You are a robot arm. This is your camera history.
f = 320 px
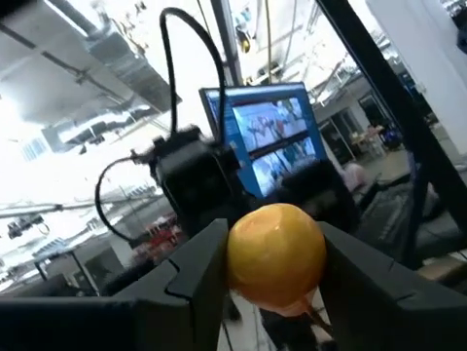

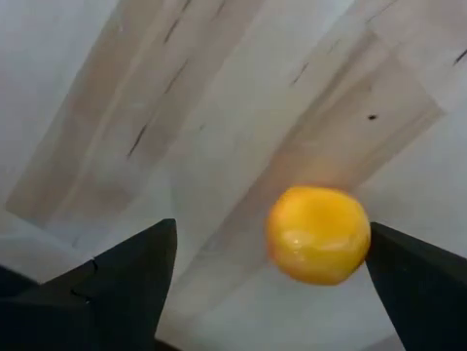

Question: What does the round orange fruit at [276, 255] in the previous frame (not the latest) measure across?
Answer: About 2.9 centimetres

